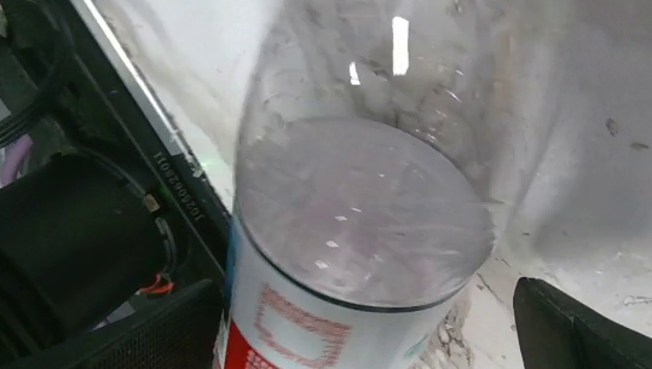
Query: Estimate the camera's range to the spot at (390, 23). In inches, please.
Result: Its depth is about 5.5 inches.
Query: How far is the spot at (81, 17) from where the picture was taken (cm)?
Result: Approximately 21.2 centimeters.
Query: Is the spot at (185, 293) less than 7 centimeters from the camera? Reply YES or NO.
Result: NO
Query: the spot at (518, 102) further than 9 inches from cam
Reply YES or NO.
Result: NO
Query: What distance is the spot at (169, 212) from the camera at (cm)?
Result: 22.3 centimeters from the camera.
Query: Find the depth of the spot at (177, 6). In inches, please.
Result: 6.9 inches or so.
